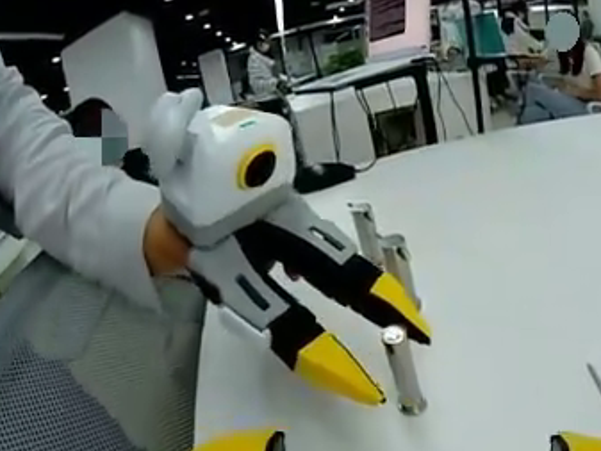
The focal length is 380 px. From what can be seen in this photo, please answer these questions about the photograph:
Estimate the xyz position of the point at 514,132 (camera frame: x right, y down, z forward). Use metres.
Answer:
(0.434, -0.210, 0.685)

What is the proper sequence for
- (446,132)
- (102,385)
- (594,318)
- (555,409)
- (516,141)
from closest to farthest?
1. (555,409)
2. (594,318)
3. (102,385)
4. (516,141)
5. (446,132)

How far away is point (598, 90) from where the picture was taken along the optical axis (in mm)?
1606

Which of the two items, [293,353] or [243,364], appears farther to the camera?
[243,364]

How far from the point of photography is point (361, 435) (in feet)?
0.653

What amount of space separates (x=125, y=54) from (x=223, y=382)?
5.232 m

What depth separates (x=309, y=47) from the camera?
540.8 centimetres

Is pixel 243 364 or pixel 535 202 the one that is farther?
pixel 535 202

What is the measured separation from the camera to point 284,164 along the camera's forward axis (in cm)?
21.4

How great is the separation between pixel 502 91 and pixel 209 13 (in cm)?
461.9

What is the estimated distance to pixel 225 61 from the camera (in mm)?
5607

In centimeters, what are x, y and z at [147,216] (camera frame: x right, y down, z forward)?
(-10.5, -0.9, 24.1)

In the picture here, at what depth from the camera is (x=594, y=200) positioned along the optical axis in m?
0.352

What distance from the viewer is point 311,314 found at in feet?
0.647

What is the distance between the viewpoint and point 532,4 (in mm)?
4061

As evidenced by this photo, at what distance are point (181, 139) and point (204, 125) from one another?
0.014 metres

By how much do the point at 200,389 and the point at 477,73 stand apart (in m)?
1.996

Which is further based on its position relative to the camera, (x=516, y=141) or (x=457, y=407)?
(x=516, y=141)

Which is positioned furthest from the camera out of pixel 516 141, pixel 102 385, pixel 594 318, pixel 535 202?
pixel 516 141

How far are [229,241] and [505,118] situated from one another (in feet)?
9.913

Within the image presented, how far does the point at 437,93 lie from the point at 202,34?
482.9cm

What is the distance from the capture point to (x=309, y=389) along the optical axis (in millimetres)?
249

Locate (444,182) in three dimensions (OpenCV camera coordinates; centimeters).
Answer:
(20.7, -6.6, 51.8)
